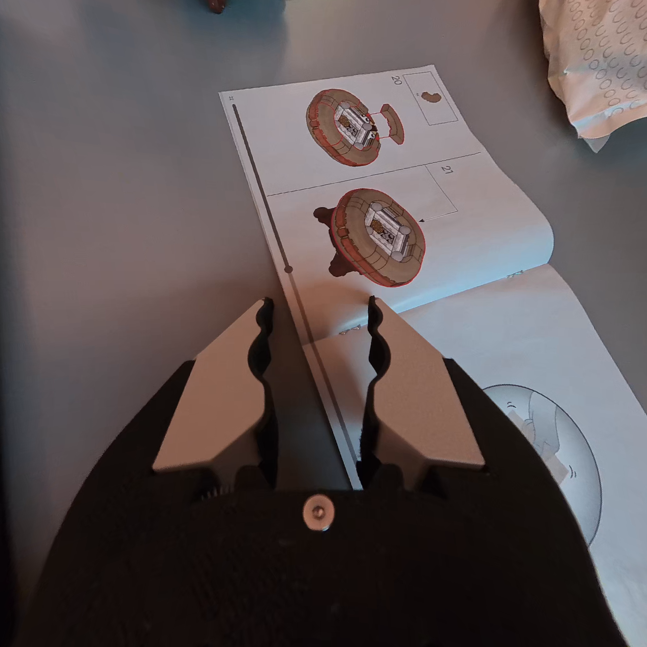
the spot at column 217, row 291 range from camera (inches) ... 6.1
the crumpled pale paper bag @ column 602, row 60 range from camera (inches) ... 7.7
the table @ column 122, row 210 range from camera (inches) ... 6.4
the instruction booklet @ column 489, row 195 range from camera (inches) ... 7.6
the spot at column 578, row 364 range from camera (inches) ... 6.5
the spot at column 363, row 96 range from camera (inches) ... 8.3
